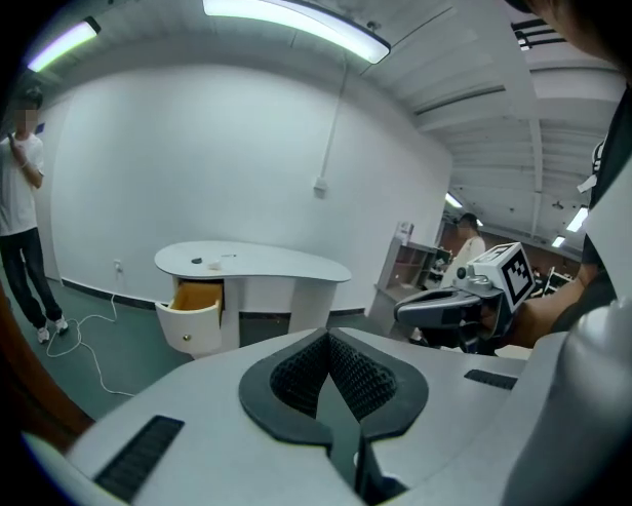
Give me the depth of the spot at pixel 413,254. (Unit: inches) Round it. around 67 in
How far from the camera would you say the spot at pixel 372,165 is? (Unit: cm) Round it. around 132 cm
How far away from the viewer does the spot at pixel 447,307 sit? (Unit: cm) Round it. around 13 cm
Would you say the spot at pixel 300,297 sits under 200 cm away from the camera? yes
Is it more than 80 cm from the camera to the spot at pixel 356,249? yes
